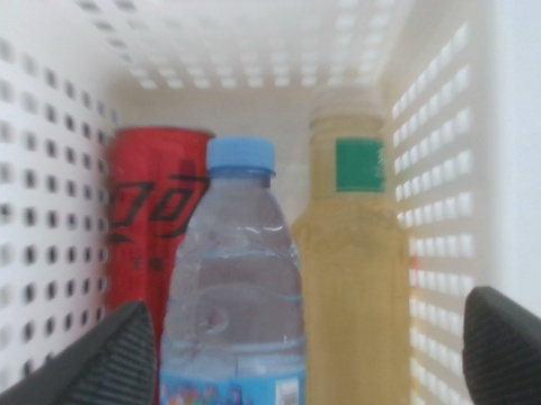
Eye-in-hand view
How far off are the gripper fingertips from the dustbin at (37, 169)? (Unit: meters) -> About 0.158 m from the dustbin at (37, 169).
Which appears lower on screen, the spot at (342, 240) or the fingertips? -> The fingertips are lower in the picture.
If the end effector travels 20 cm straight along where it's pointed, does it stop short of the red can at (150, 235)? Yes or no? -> No.
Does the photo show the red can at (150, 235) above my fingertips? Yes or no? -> Yes.
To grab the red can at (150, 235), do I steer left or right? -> Left.
